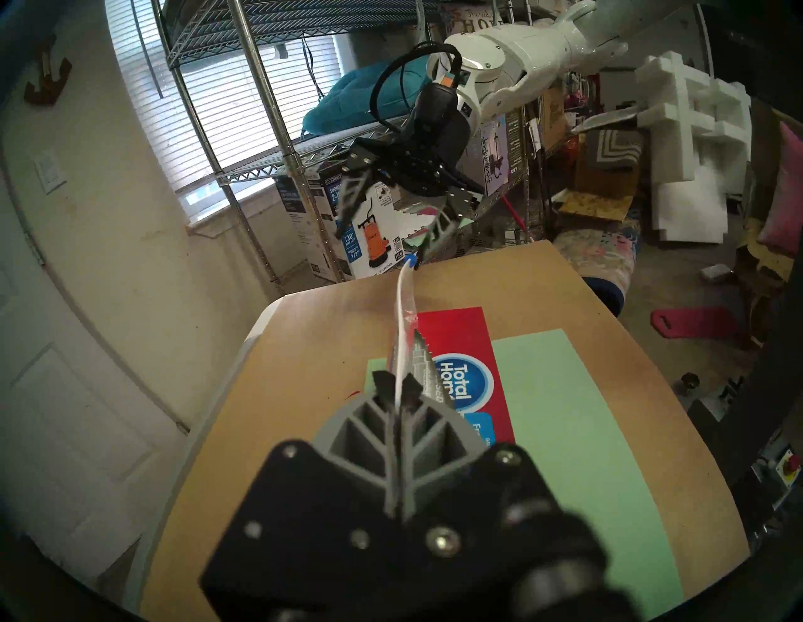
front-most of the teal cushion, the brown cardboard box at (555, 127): The teal cushion.
